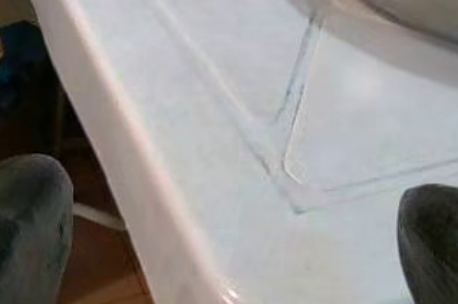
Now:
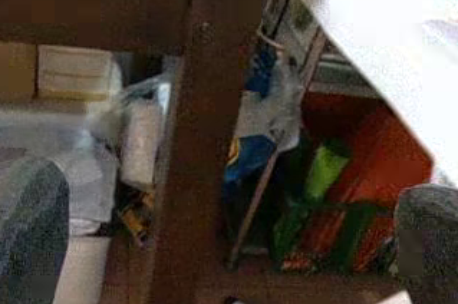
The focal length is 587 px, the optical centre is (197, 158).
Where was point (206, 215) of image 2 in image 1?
out of view
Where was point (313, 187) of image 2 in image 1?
hidden
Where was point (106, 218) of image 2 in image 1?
out of view
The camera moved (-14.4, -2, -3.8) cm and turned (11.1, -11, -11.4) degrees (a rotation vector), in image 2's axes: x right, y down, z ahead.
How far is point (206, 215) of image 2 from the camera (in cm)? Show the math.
Same point in image 1: out of view, so can't triangulate
Depth by eye ≈ 64.9 cm
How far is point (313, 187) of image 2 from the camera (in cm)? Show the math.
Same point in image 1: hidden, so can't triangulate
Depth by eye ≈ 103.3 cm
